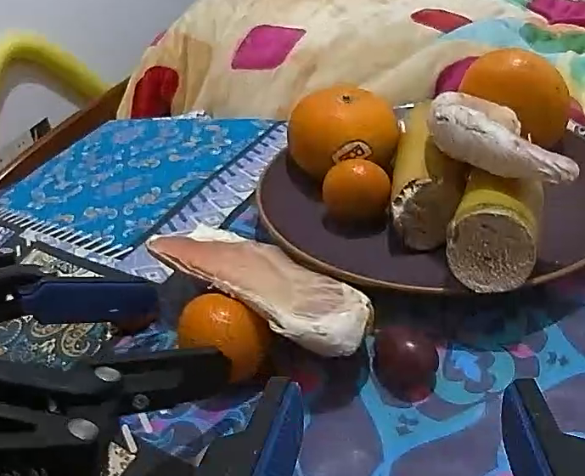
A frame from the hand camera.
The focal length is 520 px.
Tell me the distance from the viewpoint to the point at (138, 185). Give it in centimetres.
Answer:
Somewhere near 35.9 cm.
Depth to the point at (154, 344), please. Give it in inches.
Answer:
9.0 in.
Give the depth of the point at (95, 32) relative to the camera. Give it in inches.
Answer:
That's 56.4 in.
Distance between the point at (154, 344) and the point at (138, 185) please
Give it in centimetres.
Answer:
Estimated: 16.1 cm.
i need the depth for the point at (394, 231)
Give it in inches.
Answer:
10.0 in from the camera.
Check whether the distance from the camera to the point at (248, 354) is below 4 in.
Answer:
no
